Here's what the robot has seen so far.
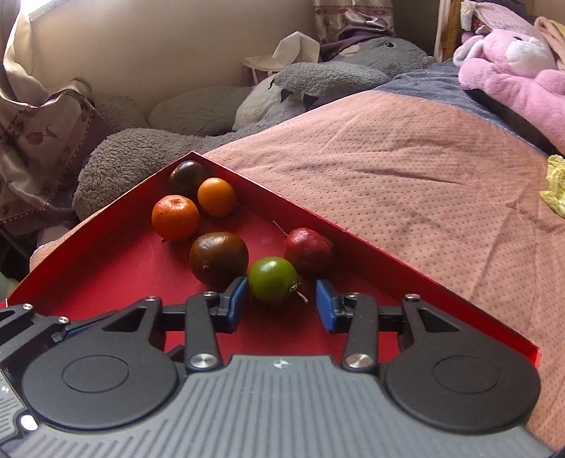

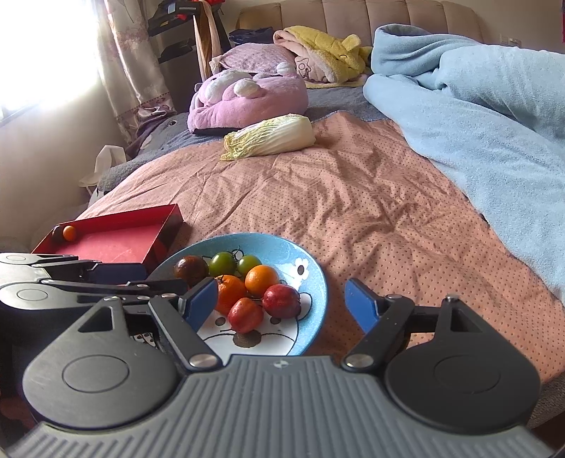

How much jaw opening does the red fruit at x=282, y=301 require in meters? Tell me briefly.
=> My estimate is 0.035 m.
